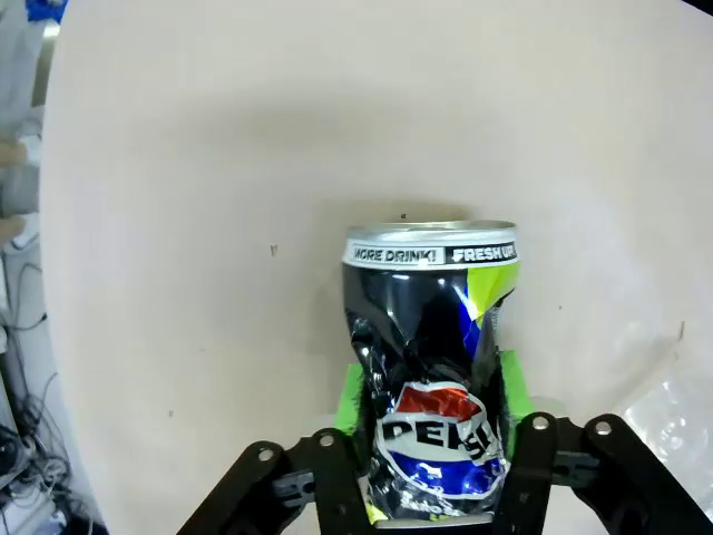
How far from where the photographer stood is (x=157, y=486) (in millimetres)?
192

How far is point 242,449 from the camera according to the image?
0.181 meters

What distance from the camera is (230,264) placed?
16.4 cm

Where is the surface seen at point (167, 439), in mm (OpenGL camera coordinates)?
(-99, -87, -184)

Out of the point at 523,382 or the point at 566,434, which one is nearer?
the point at 566,434

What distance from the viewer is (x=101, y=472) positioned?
194 millimetres

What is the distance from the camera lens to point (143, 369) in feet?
0.580

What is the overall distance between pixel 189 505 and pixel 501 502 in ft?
0.635

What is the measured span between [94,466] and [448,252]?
244 millimetres

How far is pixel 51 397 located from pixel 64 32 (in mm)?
1421

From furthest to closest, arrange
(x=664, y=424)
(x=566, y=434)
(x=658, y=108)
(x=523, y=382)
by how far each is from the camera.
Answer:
(x=664, y=424) → (x=658, y=108) → (x=523, y=382) → (x=566, y=434)

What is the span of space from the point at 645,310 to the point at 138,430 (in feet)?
0.864

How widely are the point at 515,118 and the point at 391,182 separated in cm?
5.7

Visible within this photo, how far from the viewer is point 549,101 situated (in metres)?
0.143

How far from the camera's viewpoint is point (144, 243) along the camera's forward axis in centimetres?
16.5

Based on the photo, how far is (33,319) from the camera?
1027mm

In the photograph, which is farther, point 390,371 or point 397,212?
point 397,212

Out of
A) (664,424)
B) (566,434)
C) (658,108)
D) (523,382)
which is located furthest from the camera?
(664,424)

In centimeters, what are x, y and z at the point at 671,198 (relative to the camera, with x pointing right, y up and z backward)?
(14.6, 3.5, -14.5)

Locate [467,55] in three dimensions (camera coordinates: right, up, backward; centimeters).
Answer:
(4.4, 8.7, -14.2)

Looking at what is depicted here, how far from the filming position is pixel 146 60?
0.149 m

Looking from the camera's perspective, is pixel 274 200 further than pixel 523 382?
Yes

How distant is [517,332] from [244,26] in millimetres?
174
